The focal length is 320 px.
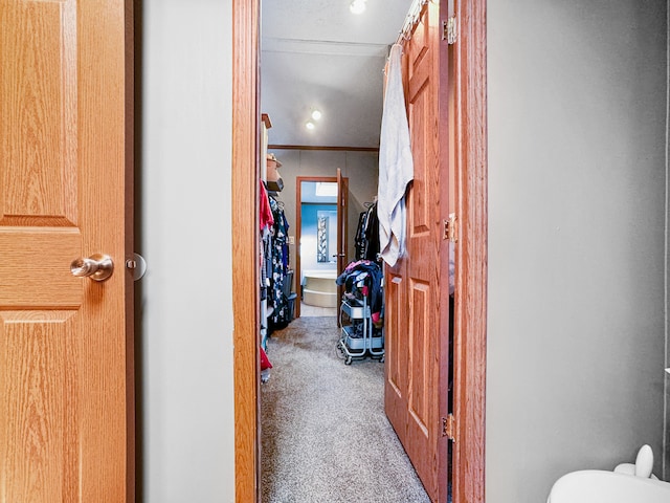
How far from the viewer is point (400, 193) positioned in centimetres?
154

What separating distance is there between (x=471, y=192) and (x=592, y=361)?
2.30ft

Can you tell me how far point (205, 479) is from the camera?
0.95m

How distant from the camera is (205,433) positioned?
95cm

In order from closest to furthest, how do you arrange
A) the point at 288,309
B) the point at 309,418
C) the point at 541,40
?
the point at 541,40, the point at 309,418, the point at 288,309

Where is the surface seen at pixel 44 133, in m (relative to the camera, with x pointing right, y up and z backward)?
(-0.72, 0.29, -0.78)

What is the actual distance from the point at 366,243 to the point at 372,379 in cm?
176

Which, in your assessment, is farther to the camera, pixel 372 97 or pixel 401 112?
pixel 372 97

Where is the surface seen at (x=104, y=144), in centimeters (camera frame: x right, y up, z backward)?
(-59, 27, -80)

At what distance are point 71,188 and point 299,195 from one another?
4.00m

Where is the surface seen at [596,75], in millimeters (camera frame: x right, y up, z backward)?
(867, 582, -1049)

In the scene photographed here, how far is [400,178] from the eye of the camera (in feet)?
5.08

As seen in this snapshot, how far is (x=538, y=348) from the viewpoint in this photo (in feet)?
3.41

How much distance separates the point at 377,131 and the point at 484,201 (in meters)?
3.50

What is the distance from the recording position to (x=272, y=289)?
346 cm

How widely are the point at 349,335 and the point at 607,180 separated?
235cm

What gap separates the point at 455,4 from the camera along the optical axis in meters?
1.09

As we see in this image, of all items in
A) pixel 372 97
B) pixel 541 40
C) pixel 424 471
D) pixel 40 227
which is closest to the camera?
pixel 40 227

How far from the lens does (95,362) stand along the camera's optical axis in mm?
793

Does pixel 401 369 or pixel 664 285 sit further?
pixel 401 369

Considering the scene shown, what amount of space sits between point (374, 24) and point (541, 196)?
2016 mm

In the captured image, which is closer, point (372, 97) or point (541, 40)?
point (541, 40)

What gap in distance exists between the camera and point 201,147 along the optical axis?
3.11 ft
